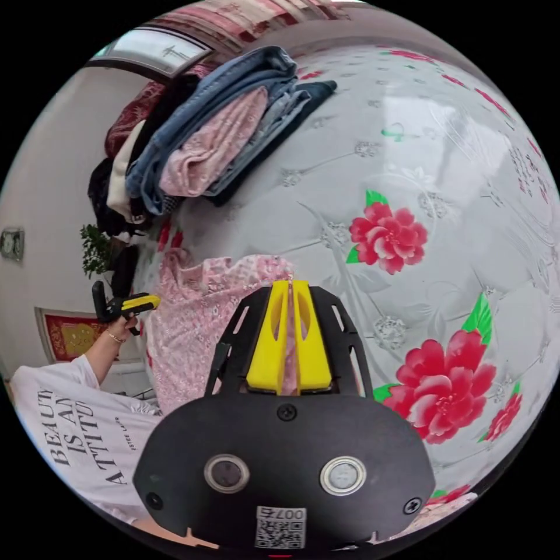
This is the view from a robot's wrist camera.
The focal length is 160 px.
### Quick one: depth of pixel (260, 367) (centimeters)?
6.5 centimetres

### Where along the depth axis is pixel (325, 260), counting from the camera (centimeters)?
17.6 centimetres

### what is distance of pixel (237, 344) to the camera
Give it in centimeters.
7.4 centimetres

